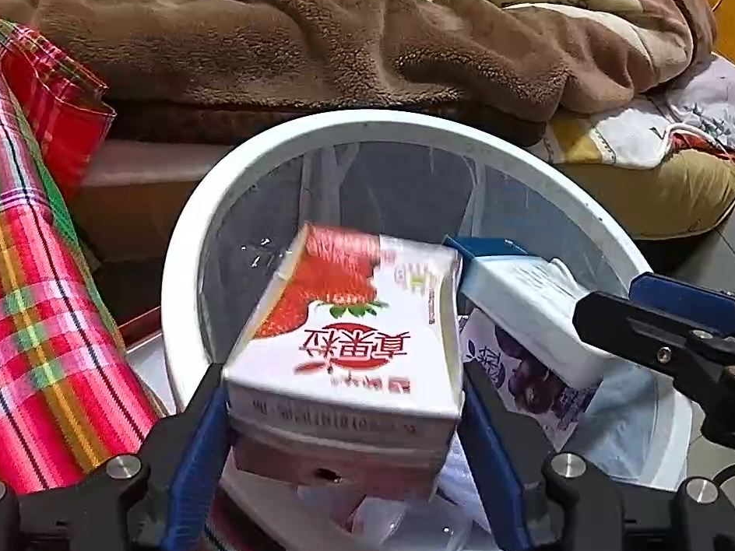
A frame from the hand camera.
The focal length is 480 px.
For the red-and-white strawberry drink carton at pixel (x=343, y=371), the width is 2 inches.
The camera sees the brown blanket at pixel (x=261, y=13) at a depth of 17 inches.
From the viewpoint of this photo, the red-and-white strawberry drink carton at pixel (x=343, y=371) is 4 inches away.
